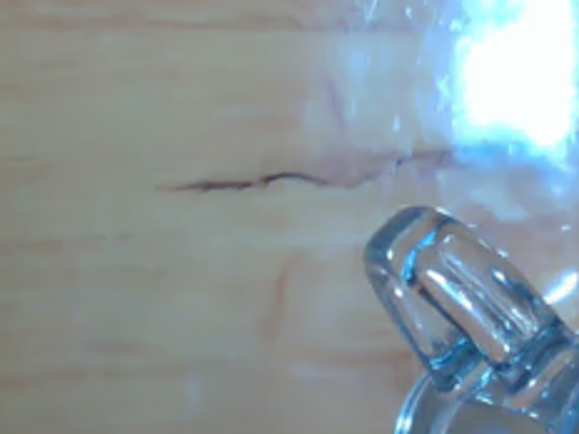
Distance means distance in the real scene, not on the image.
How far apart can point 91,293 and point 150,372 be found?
38mm

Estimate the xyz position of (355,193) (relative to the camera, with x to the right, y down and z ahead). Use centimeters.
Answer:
(2.4, -0.9, 40.8)

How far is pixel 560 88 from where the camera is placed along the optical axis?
0.39 m

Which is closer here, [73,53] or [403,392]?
[403,392]

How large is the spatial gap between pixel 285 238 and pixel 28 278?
3.96 inches

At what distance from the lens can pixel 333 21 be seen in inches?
16.18

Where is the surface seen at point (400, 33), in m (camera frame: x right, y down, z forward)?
(0.040, -0.066, 0.406)

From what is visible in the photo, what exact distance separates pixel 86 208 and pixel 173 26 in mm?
76

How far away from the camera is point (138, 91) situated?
1.397 feet

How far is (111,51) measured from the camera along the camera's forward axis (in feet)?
1.41

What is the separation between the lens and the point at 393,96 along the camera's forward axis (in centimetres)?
40.6

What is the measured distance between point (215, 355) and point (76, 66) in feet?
0.40

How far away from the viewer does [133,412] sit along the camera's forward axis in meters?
0.42

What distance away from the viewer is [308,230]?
41.1cm

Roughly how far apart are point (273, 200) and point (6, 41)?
121 mm

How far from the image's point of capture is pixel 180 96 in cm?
42.2

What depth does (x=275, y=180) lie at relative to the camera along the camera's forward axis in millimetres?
414

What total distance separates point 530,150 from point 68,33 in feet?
0.58

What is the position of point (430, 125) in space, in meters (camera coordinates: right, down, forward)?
(0.051, -0.033, 0.402)
